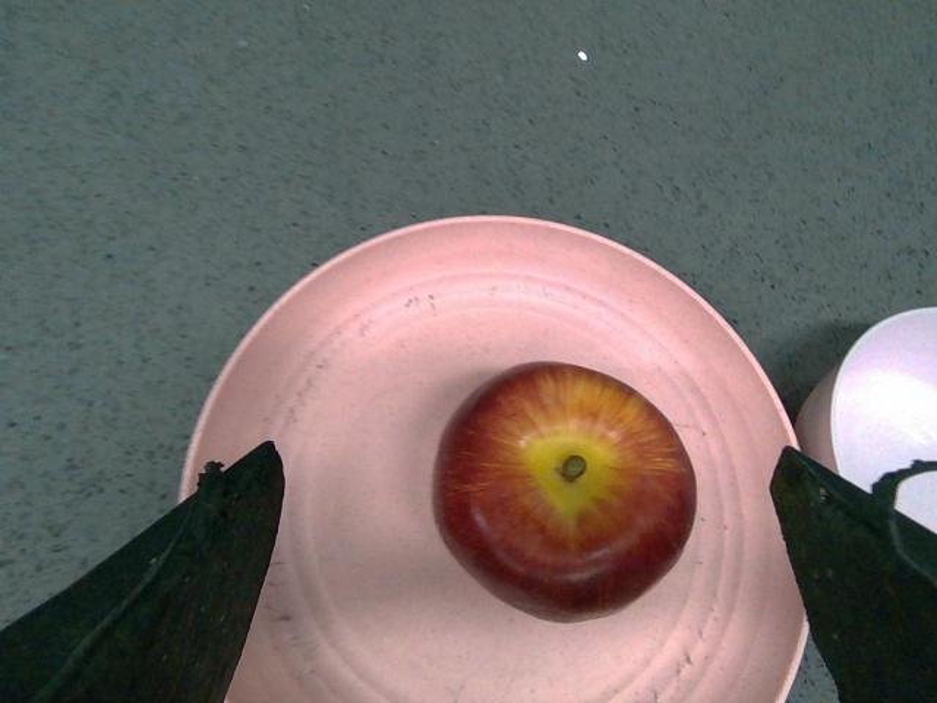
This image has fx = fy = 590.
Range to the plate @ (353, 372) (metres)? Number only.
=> 0.240
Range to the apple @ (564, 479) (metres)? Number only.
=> 0.164
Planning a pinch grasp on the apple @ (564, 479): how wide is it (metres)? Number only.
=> 0.075
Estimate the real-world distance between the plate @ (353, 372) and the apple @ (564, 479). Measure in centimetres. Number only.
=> 11.0
